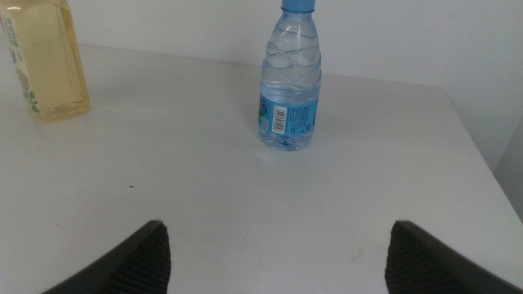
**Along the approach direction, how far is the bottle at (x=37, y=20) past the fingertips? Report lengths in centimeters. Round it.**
about 29 cm

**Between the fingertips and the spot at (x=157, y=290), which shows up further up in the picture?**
the fingertips

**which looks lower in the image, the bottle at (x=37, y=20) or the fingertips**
the fingertips

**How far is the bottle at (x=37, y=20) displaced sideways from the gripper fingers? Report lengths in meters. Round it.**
left: 0.23 m

